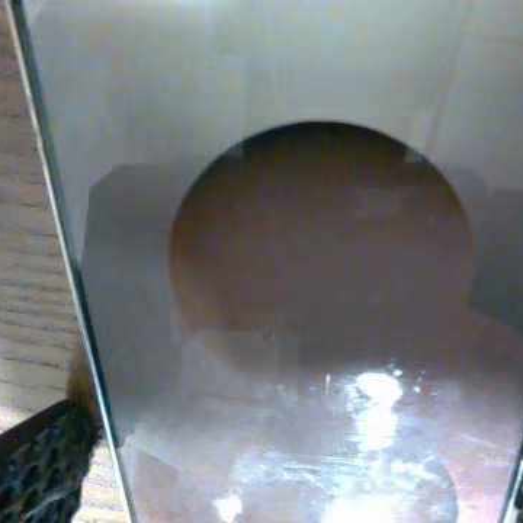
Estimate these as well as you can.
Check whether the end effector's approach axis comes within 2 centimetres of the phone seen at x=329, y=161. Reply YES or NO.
NO
